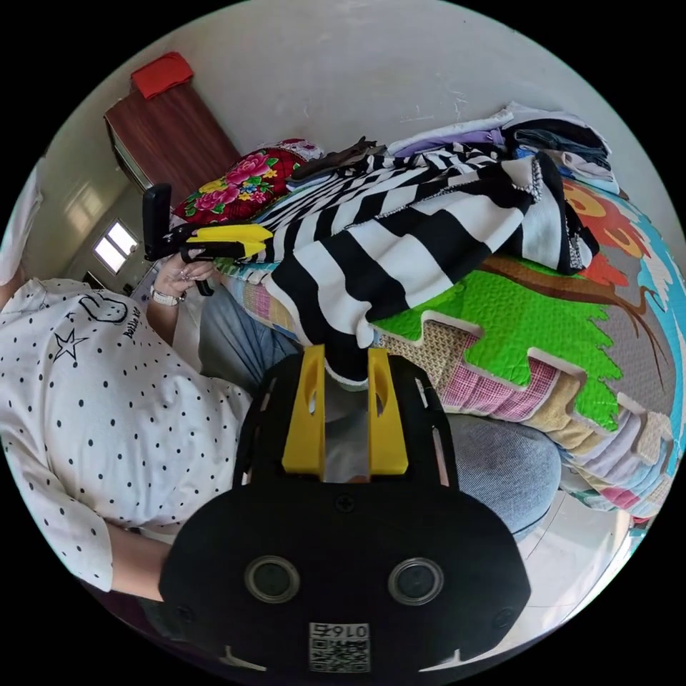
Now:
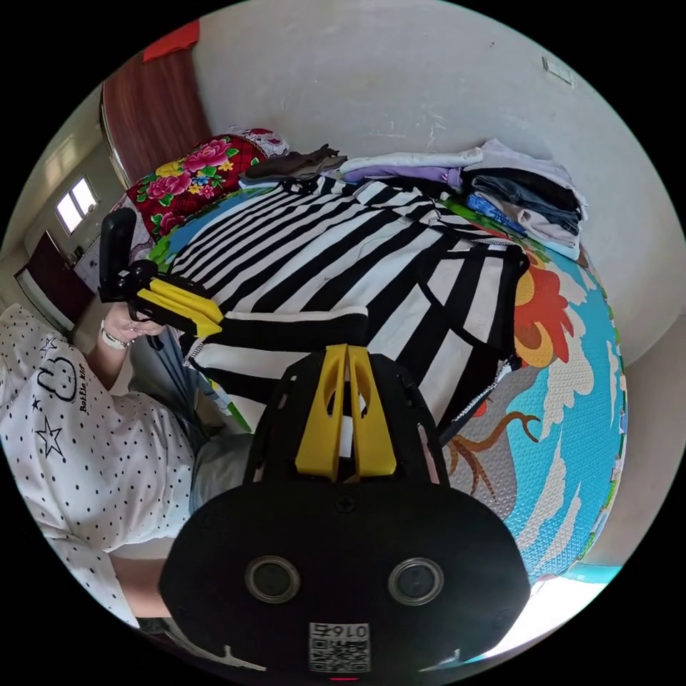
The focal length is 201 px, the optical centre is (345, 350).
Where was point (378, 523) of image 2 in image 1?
on the gripper
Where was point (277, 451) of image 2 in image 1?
on the gripper
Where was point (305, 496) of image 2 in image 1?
on the gripper
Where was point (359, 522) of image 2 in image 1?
on the gripper
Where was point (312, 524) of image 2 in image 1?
on the gripper
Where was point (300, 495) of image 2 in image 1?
on the gripper
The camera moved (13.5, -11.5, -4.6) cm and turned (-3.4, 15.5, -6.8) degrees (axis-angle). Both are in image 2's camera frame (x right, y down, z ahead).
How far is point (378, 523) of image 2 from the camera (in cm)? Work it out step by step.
Same point in image 1: it moves with the camera, so can't triangulate
Depth ≈ 4.0 cm
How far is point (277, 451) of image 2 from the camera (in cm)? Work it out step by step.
Same point in image 1: it moves with the camera, so can't triangulate
Depth ≈ 6.3 cm
